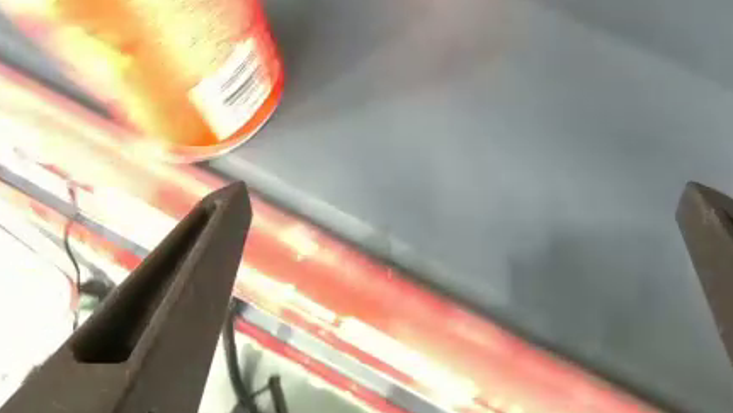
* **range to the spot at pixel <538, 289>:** 21.0 cm
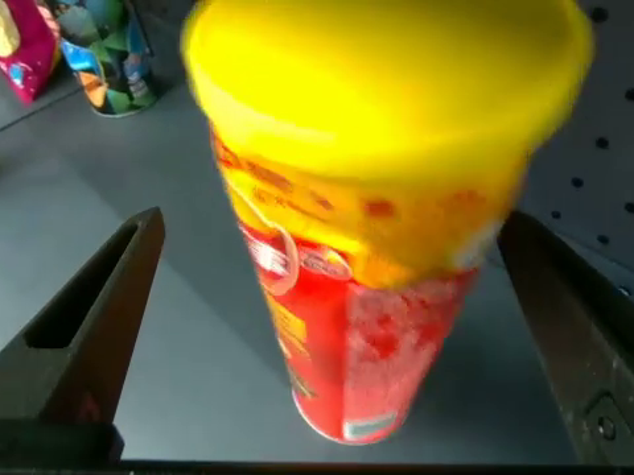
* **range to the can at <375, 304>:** 10.4 cm
